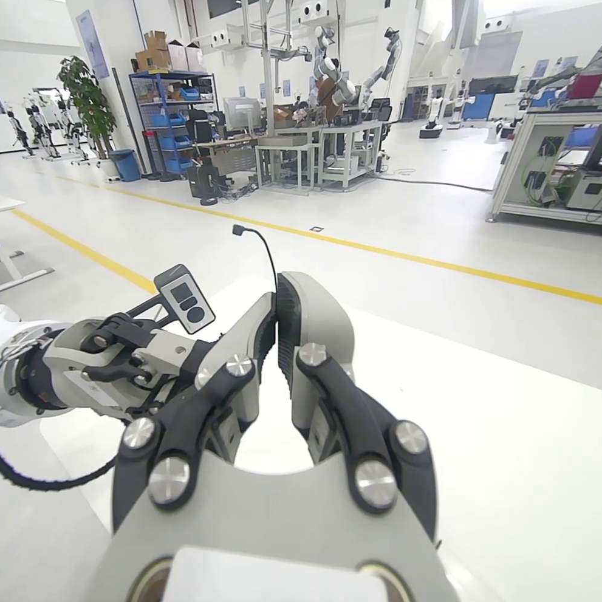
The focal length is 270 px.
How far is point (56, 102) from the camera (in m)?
5.692
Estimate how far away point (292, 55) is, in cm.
396.8
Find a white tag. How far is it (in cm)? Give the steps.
Location: (215, 590)
Opposite edges: (166, 588), (385, 588)
Apparent size = 385 - 166 = 219 px
Actual size ~ 3.6 cm
Depth = focal length * actual size / apparent size = 270 * 3.6 / 219 = 4.4 cm
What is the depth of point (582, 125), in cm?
217.2
